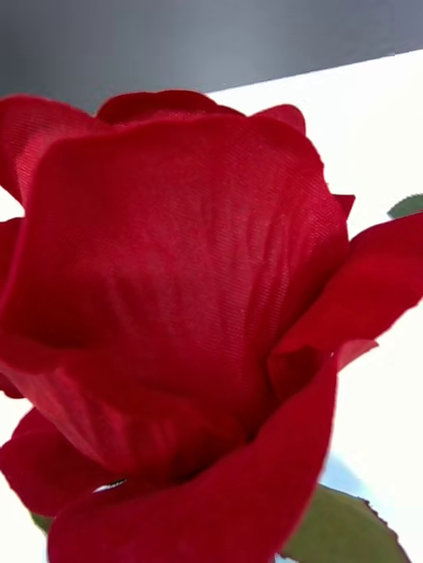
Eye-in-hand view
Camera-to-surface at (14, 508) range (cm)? 36.1 cm
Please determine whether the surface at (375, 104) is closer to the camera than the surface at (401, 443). no
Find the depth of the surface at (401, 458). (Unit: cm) 25.8 cm
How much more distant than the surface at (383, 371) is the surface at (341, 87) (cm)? 5.1 cm
